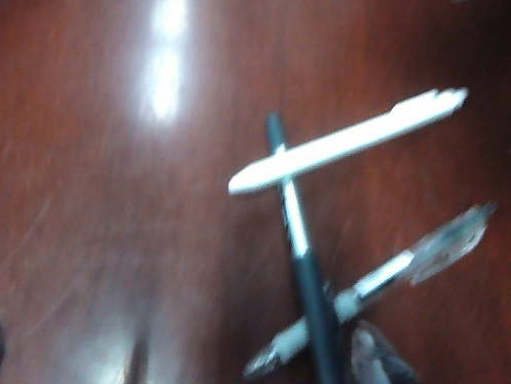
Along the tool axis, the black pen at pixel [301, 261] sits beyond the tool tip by 9 centimeters.
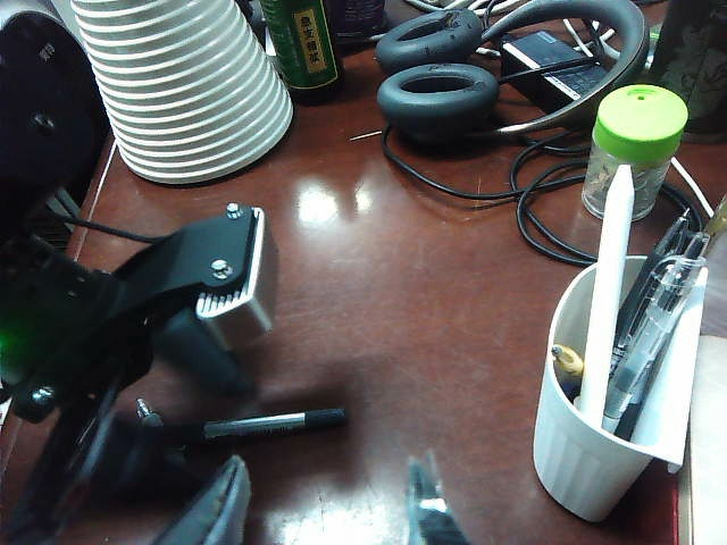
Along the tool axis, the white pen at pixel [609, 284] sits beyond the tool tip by 12 centimeters.
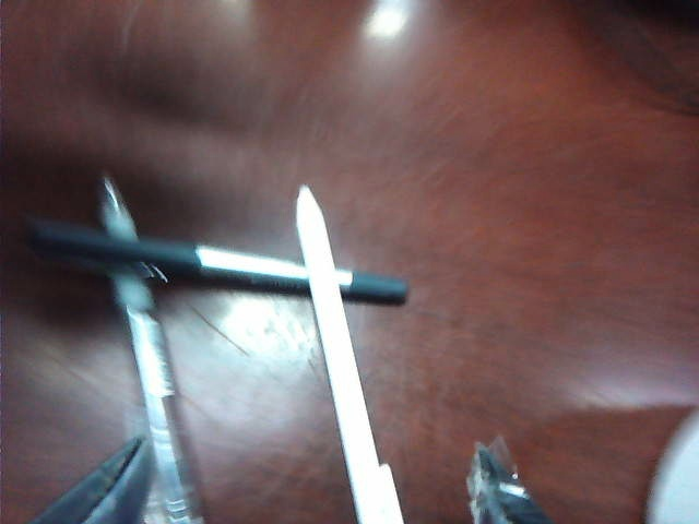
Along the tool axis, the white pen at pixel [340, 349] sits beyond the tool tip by 8 centimeters.
